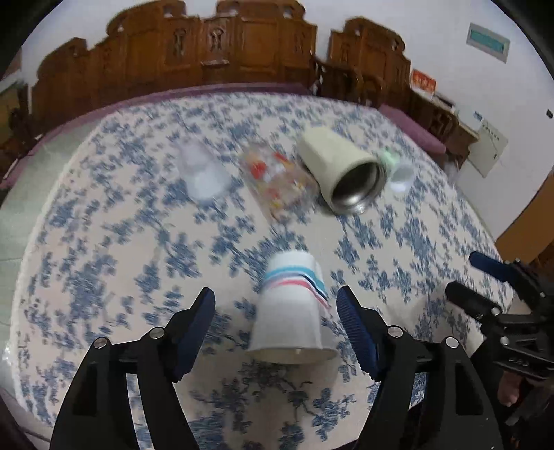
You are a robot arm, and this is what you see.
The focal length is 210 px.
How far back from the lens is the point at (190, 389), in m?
Estimated at 0.141 metres.
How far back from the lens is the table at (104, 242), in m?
Estimated at 0.210 metres.
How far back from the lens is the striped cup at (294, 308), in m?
Estimated at 0.141 metres.
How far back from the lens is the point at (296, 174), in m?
Estimated at 0.231 metres.
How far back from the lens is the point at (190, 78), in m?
Estimated at 0.910 metres.
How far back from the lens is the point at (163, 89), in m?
Estimated at 0.901 metres.
